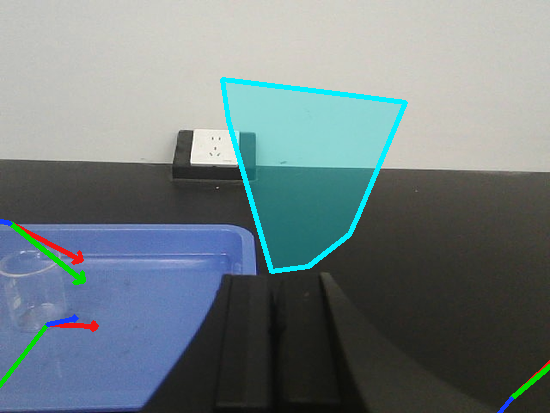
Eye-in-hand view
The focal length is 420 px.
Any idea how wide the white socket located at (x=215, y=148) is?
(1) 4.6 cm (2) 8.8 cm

2

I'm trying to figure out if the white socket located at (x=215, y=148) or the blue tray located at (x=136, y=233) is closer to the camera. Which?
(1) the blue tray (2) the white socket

1

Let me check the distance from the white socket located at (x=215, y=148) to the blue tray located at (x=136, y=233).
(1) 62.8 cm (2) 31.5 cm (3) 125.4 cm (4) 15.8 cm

2

